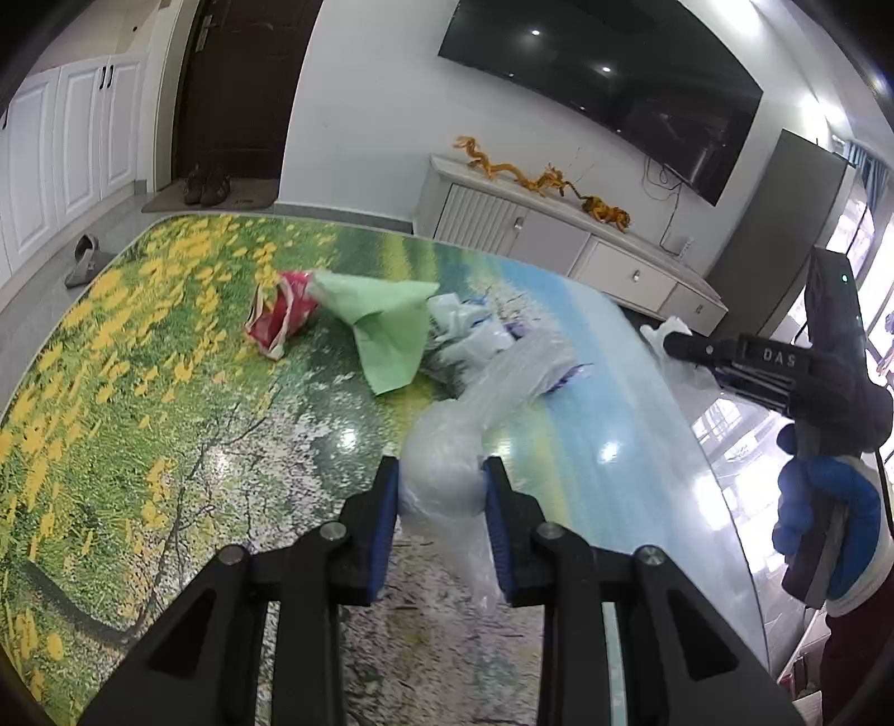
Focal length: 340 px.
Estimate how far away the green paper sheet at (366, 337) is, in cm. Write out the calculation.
True size: about 5.8 cm
Endpoints: (363, 373), (373, 278)
Apparent size = sqrt((373 - 363)^2 + (373 - 278)^2) = 96 px
Distance from the camera = focal length * true size / apparent size = 340 * 5.8 / 96 = 20.5 cm
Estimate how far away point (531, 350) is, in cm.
13.7
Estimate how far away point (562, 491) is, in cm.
18.6
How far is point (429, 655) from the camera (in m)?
0.107
